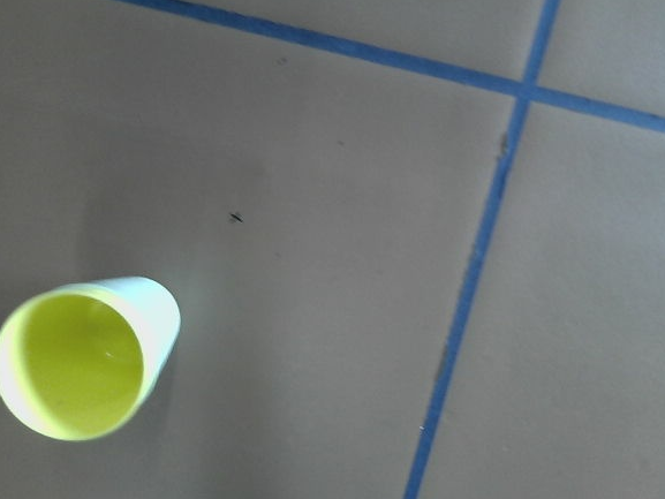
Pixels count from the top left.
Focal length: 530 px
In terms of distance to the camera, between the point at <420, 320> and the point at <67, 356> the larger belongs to the point at <420, 320>.
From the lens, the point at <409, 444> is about 38 centimetres away.
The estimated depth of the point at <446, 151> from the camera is 35 centimetres.
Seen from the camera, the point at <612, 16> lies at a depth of 35 centimetres.
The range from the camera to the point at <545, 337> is 37 centimetres.
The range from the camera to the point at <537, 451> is 38 centimetres.
